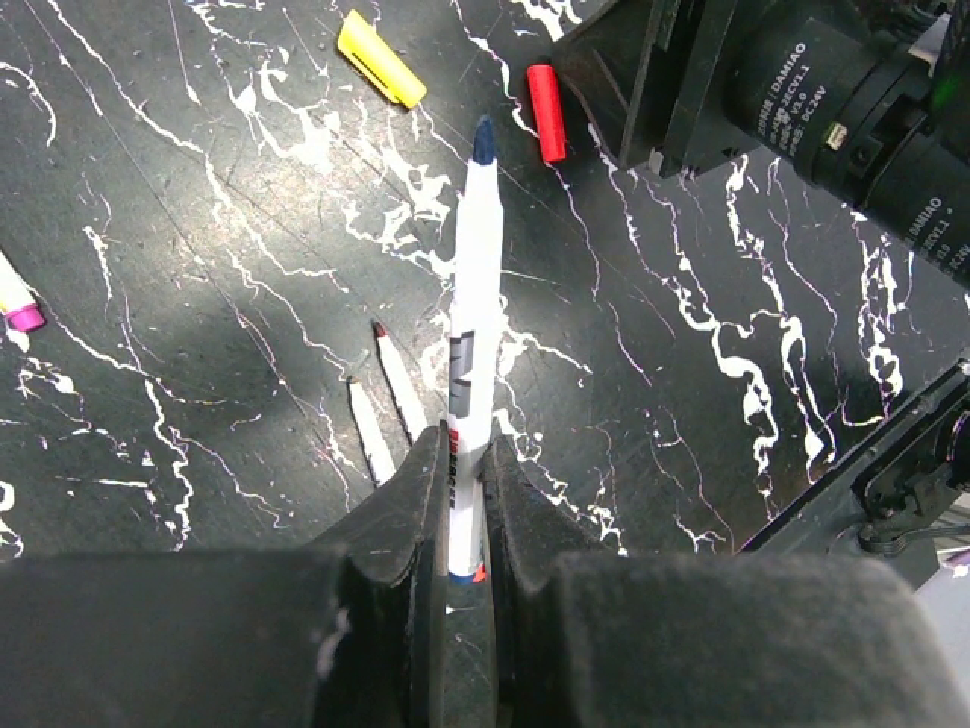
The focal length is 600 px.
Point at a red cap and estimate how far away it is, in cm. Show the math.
Location: (543, 87)
Opposite edges: (539, 64), (556, 161)
Span in the image = sqrt((556 - 539)^2 + (161 - 64)^2) = 98 px
True span: about 4.3 cm
Depth = focal length * true span / span in the image = 600 * 4.3 / 98 = 26.3 cm
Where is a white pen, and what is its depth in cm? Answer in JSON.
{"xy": [375, 448], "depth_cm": 26.7}
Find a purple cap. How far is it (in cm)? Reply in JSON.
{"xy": [25, 319], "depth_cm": 21.2}
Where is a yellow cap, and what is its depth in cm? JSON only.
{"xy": [358, 41], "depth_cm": 23.7}
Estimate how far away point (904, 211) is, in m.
0.161
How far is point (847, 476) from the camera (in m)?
0.390
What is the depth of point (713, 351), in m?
0.335
